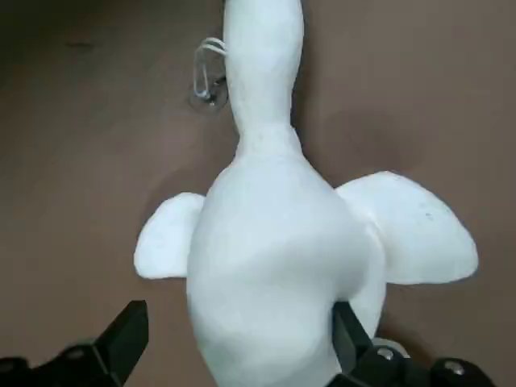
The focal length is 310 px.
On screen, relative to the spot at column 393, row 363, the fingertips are higher.
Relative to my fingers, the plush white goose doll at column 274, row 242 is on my right.
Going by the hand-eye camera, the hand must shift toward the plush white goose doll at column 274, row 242 up.
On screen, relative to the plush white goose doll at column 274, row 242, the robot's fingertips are lower.
